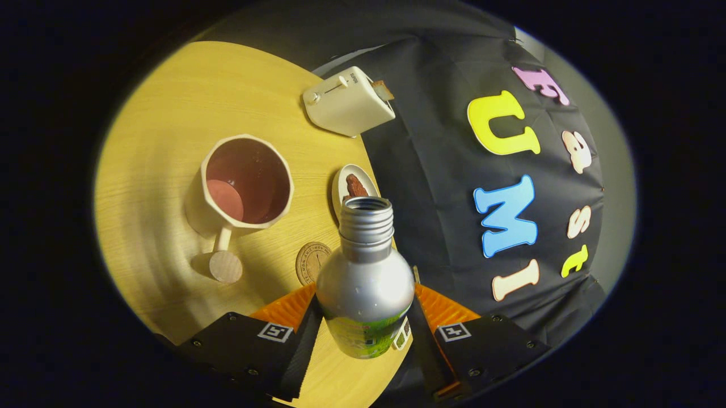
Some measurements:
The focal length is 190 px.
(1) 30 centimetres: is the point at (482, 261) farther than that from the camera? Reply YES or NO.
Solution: YES.
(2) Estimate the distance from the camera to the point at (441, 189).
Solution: 64.5 centimetres.
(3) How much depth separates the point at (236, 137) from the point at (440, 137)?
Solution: 48.4 centimetres.
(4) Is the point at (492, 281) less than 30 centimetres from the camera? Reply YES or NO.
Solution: NO.
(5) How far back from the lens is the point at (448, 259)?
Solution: 69.8 centimetres.
